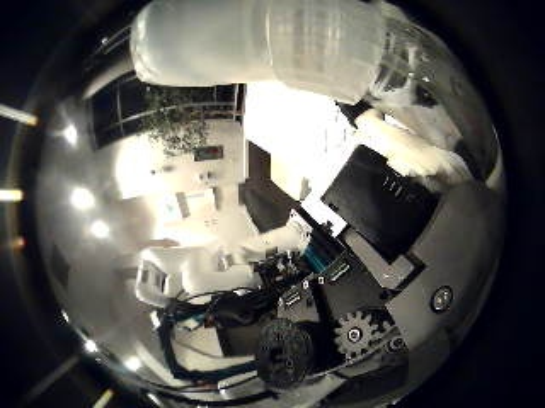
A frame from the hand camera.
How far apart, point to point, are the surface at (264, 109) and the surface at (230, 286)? 37.2in
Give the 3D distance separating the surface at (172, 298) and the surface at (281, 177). 49.8in
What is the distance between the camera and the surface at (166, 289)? 10.6in
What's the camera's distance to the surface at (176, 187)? 119.9in
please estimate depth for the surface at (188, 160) 112.5in
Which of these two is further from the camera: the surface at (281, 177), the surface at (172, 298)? The surface at (281, 177)
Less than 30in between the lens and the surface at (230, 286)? Yes
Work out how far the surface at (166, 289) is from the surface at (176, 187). 142.0in
